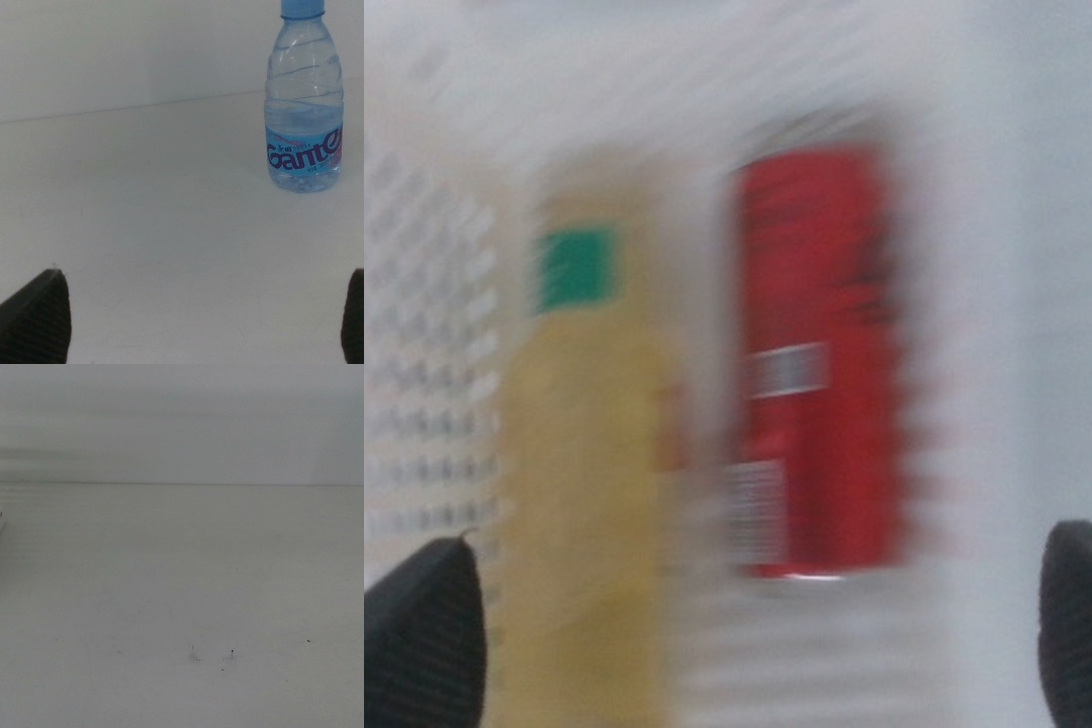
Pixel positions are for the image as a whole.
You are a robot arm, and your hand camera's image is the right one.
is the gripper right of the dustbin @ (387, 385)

yep

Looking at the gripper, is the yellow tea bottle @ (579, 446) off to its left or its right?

left

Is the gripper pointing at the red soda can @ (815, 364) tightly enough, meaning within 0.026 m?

nope

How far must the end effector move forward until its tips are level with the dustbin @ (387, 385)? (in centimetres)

~17.1 cm

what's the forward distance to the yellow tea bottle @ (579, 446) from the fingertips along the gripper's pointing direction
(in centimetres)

~18.2 cm

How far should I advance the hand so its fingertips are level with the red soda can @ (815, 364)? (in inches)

~7.1 in

